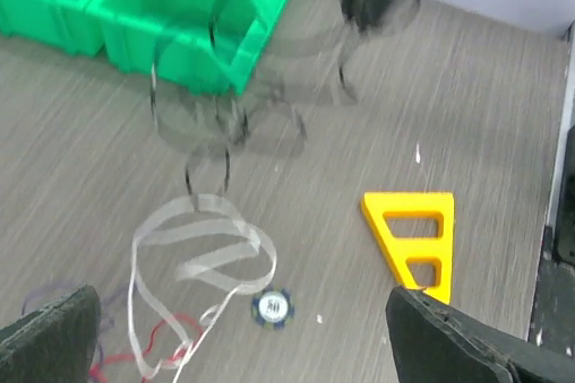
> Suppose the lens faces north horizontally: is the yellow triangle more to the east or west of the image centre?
east
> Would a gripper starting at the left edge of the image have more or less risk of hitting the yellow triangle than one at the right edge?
less
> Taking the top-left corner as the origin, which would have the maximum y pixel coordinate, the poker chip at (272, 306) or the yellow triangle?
the poker chip
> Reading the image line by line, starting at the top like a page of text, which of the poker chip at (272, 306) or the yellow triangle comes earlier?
the yellow triangle
